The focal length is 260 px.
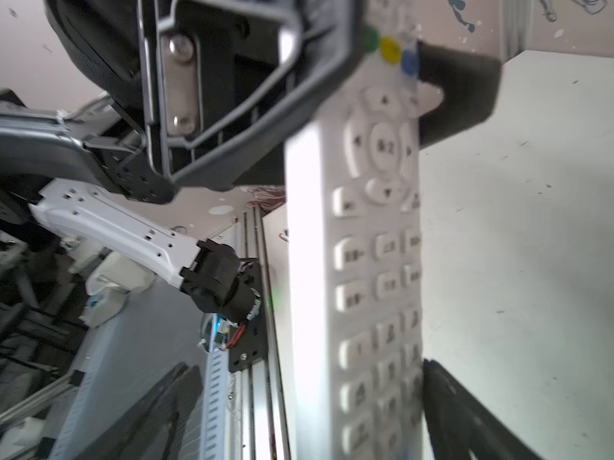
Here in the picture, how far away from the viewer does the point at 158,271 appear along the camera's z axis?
0.360 metres

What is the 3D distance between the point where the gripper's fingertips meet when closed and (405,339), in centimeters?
3.9

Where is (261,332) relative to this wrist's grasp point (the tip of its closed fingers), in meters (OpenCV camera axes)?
(-0.073, 0.107, 0.330)

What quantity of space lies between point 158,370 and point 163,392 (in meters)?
0.524

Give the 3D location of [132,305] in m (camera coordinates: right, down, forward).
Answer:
(-0.471, 0.190, 0.700)

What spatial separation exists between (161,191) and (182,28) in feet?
0.528

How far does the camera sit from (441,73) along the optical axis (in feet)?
0.241

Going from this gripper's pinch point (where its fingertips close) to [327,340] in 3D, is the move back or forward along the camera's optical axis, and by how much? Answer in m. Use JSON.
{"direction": "back", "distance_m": 0.033}

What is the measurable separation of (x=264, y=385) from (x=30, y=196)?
1.213ft

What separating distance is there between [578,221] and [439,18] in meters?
0.496

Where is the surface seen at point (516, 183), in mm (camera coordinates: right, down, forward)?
(306, -64, 376)

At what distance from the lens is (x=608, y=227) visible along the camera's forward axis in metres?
0.290

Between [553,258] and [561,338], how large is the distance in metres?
0.088

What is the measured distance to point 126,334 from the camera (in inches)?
24.66

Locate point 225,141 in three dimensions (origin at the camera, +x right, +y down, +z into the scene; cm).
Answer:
(-2.4, -2.4, 7.5)

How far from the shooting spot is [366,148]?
0.064 meters

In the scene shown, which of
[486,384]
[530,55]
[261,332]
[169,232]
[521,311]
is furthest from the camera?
[530,55]

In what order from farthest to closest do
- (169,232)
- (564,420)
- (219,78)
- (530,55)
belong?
(530,55) > (169,232) > (564,420) > (219,78)

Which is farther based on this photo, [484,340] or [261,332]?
[261,332]

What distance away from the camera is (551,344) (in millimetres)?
253

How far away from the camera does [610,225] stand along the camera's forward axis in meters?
0.289

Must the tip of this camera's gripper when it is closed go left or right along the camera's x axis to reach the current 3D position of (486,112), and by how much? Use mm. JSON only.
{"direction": "right", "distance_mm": 50}

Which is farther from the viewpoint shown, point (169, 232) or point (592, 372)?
point (169, 232)

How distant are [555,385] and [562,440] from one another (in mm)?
40

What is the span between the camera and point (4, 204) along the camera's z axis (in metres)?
0.291

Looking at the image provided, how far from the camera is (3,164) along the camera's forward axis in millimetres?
254
